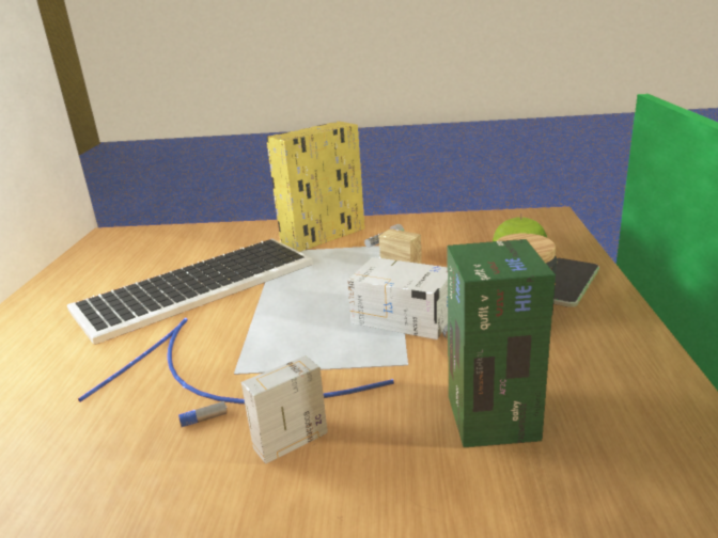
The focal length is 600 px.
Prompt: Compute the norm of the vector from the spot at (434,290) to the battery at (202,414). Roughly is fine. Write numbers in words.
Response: Three hundred nine millimetres.

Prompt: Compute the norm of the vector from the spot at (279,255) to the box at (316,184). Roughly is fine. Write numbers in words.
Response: One hundred forty-two millimetres.

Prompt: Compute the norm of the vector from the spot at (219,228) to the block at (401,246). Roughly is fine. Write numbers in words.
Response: Four hundred thirty-two millimetres.

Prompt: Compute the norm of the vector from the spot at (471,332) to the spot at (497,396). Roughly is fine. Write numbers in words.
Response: Seventy-seven millimetres.

